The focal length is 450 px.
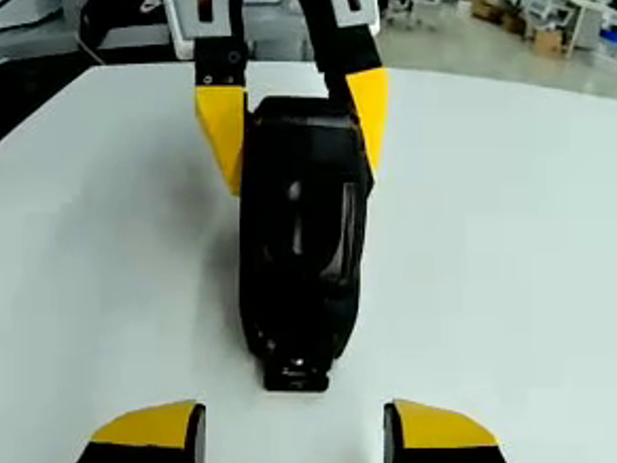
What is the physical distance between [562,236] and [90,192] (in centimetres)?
29.4

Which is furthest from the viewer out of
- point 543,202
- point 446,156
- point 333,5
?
point 446,156

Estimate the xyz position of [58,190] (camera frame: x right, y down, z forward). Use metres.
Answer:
(-0.160, -0.023, 0.255)

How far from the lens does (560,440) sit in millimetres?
142

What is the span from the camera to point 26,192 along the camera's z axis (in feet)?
0.823

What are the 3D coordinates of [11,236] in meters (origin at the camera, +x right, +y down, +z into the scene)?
(-0.167, 0.007, 0.214)

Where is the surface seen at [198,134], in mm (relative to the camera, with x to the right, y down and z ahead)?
(-85, -73, 333)

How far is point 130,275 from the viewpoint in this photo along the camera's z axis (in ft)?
0.662

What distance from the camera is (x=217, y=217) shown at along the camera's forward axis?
247mm

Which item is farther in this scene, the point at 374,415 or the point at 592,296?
the point at 592,296

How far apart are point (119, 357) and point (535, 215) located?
0.813ft

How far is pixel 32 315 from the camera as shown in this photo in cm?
17.3

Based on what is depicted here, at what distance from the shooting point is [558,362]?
0.566 ft

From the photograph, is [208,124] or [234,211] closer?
[208,124]

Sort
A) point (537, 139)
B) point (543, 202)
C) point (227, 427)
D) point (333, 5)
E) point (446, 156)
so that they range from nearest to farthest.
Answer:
point (227, 427) → point (333, 5) → point (543, 202) → point (446, 156) → point (537, 139)

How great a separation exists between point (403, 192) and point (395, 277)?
7.8 cm

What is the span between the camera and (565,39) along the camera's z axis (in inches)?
138.55

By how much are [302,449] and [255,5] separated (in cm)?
100.8

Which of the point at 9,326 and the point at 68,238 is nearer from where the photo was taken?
the point at 9,326

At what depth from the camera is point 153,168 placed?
28.5cm

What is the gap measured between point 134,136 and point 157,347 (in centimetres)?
20.4

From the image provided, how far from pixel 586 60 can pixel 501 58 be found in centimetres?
121.9

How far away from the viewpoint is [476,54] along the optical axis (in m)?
3.301
